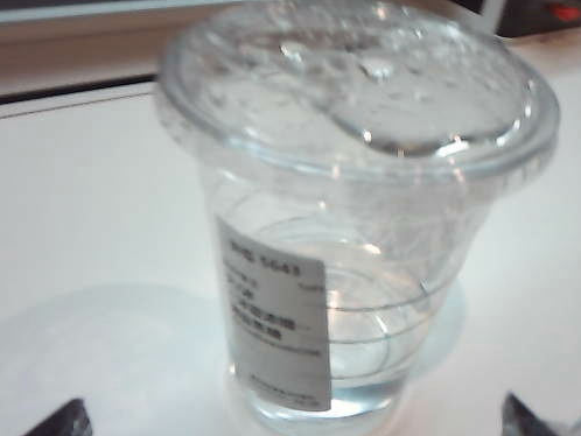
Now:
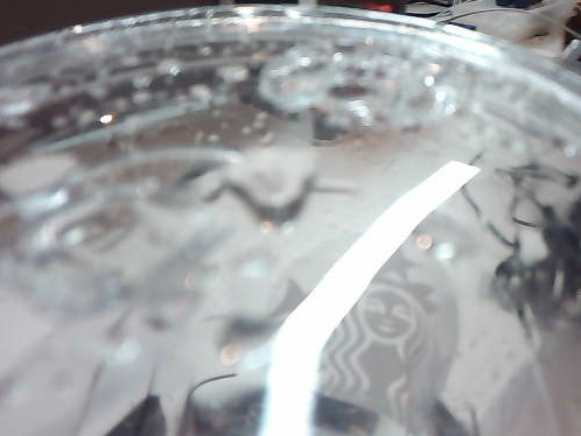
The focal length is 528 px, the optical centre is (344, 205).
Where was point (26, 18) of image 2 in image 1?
out of view
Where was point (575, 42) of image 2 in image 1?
out of view
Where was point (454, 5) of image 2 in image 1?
out of view
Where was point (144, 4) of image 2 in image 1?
out of view
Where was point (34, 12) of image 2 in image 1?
out of view
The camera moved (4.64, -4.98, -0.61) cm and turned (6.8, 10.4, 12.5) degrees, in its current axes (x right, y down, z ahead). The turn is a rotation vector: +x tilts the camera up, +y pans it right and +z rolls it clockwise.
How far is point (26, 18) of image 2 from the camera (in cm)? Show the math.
Match in image 1: out of view, so can't triangulate
Estimated depth ≈ 43.7 cm
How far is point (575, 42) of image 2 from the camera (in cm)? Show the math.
Match in image 1: out of view, so can't triangulate
Estimated depth ≈ 76.6 cm
